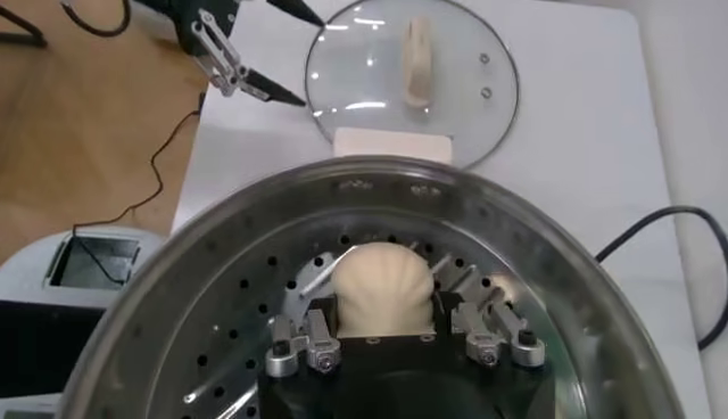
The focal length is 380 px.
Operator: In three-dimensional space, how far apart are point <71, 77> and point <572, 107>? A rough figure will do.
Robot: 162 cm.
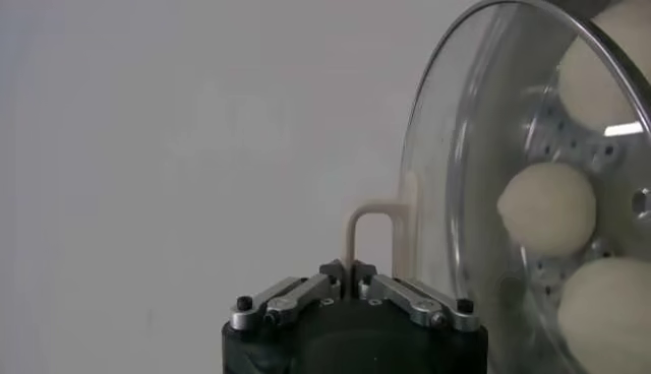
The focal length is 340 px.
Operator: In three-dimensional space, how far apart are point <95, 291> and point <73, 18>? A rough figure will do.
Robot: 43 cm.
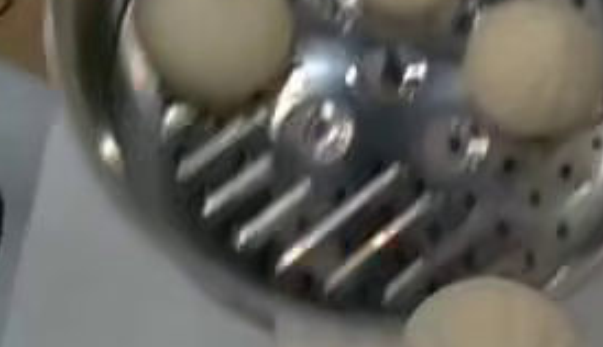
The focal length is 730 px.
Operator: In three-dimensional space, how far apart are point <313, 64> and point <106, 209>? A rough figure will do.
Robot: 21 cm.
